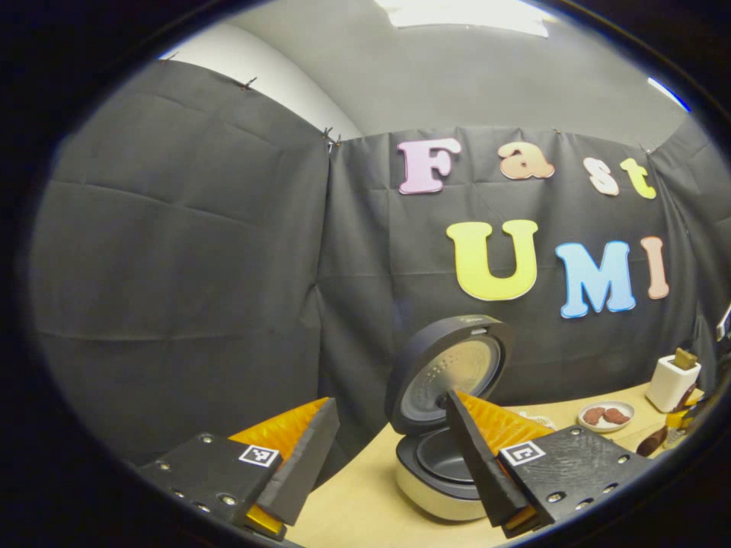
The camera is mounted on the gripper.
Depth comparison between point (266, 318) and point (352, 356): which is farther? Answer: point (352, 356)
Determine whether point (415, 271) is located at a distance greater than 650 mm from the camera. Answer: yes
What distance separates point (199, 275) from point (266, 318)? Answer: 290 mm
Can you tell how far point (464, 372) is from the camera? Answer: 371 mm
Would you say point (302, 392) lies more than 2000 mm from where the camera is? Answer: no
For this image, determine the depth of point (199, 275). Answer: 580 mm
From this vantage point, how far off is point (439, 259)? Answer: 873 mm
